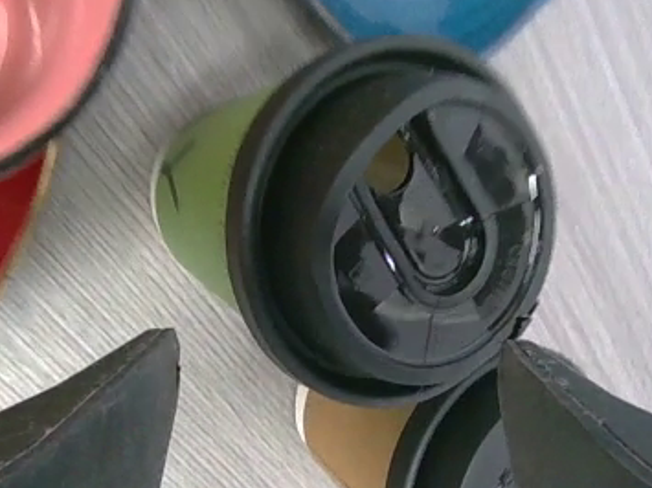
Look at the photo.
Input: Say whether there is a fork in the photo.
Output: No, there isn't
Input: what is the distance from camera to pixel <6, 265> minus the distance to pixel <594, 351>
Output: Around -17.1 centimeters, I think.
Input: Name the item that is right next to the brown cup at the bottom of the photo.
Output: The green cup
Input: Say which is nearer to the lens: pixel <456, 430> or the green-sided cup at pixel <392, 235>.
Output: The green-sided cup at pixel <392, 235>, by the look of it.
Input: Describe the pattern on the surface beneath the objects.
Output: The grey surface has fine, streaky lines running diagonally across it.
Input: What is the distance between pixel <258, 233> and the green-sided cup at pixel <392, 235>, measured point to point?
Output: Around 2.9 centimeters.
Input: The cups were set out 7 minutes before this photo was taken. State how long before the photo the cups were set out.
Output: The cups were set out 7 minutes before the photo.
